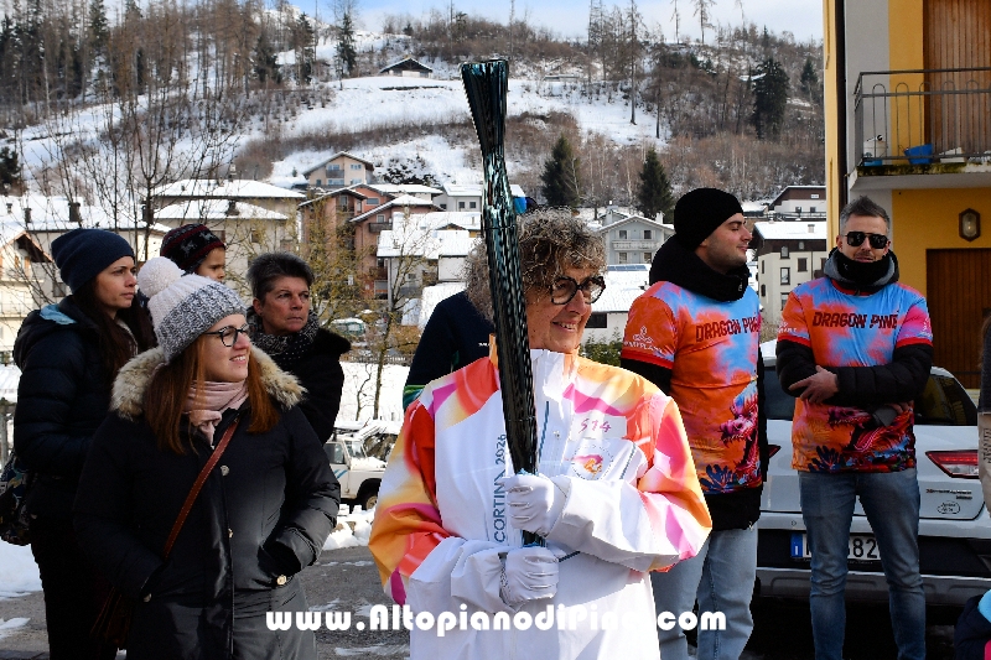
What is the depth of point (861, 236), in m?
2.84
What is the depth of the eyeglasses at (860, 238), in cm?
287.0
